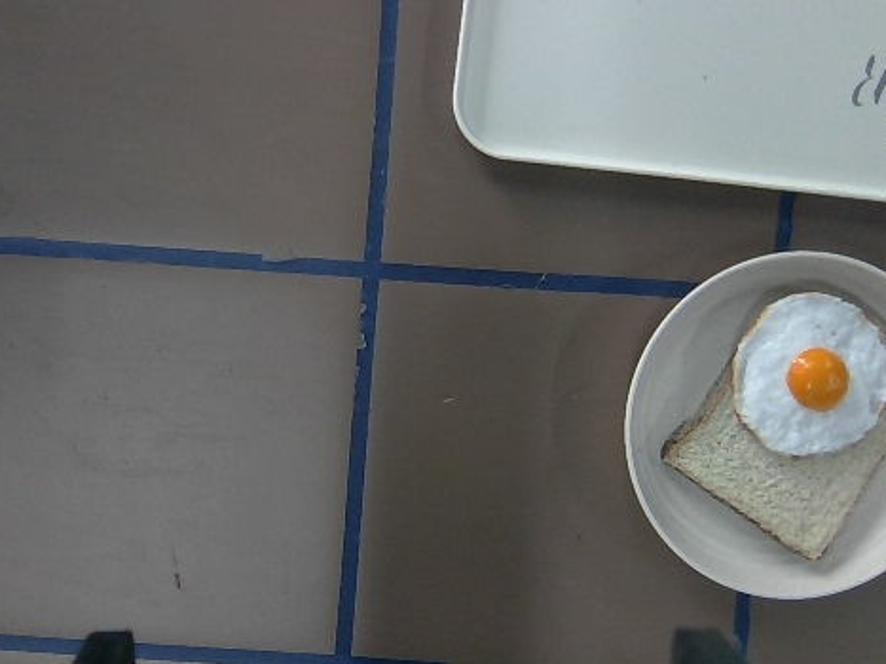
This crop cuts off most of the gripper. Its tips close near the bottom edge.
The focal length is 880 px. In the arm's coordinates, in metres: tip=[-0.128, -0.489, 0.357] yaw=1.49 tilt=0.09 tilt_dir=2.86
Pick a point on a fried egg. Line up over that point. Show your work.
Fried egg: at (812, 376)
Where the gripper would land: (344, 416)
Offset right in the picture ≈ 0.259 m
Offset up in the picture ≈ 0.020 m
Picture right, in the arm's axes = (cos(yaw), sin(yaw)) = (cos(1.49), sin(1.49)) = (0.081, 0.997)
Picture up, in the arm's axes = (-sin(yaw), cos(yaw)) = (-0.997, 0.081)
Move = offset right · picture right + offset up · picture up = 0.259 · (0.081, 0.997) + 0.020 · (-0.997, 0.081) = (0.001, 0.260) m
Goal = tip + move = (-0.128, -0.489) + (0.001, 0.260) = (-0.127, -0.229) m
Distance to move = √(0.001² + 0.260²) = 0.260 m
Lined up to begin with (within 0.02 m)? 0.260 ≥ 0.02, so no
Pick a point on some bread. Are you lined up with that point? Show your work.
Bread: at (801, 499)
Where the gripper would land: (344, 416)
Offset right in the picture ≈ 0.261 m
Offset up in the picture ≈ -0.052 m
Picture right, in the arm's axes = (cos(yaw), sin(yaw)) = (cos(1.49), sin(1.49)) = (0.081, 0.997)
Picture up, in the arm's axes = (-sin(yaw), cos(yaw)) = (-0.997, 0.081)
Move = offset right · picture right + offset up · picture up = 0.261 · (0.081, 0.997) + (-0.052) · (-0.997, 0.081) = (0.073, 0.256) m
Goal = tip + move = (-0.128, -0.489) + (0.073, 0.256) = (-0.055, -0.233) m
Distance to move = √(0.073² + 0.256²) = 0.266 m
Lined up (within 0.02 m)? 0.266 ≥ 0.02, so no
